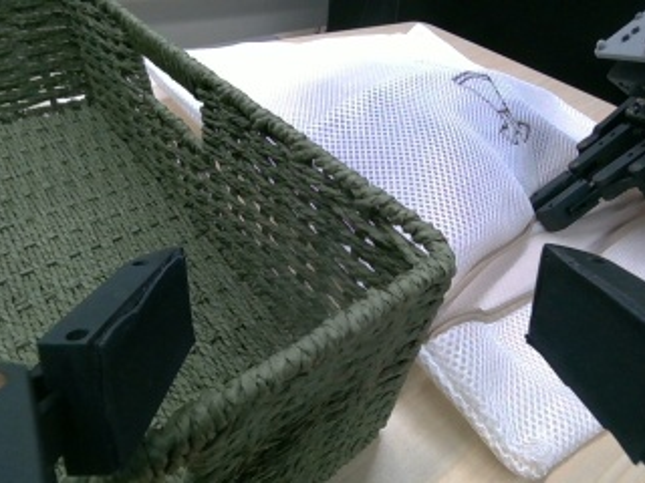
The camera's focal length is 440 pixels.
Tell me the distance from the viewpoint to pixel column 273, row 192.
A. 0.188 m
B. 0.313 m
A
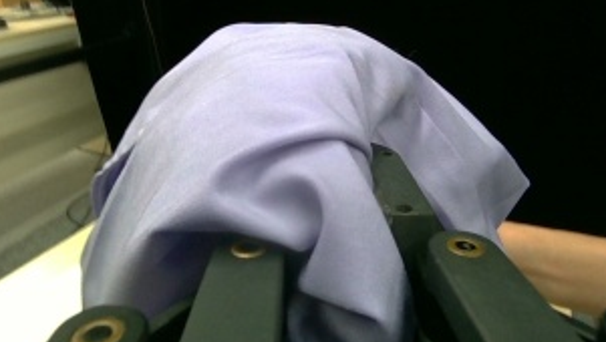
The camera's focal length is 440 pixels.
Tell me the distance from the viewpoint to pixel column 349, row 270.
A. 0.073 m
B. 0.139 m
A
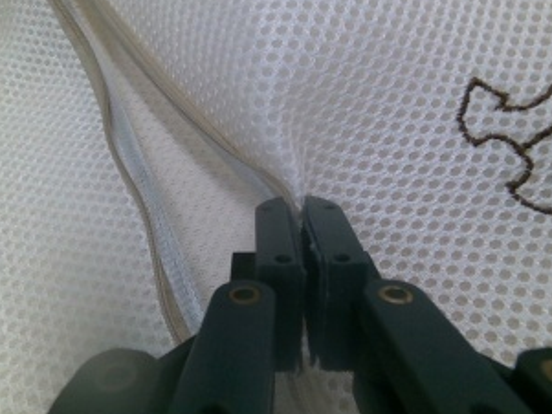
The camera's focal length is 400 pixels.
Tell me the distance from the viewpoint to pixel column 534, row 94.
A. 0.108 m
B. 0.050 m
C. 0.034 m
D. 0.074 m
A
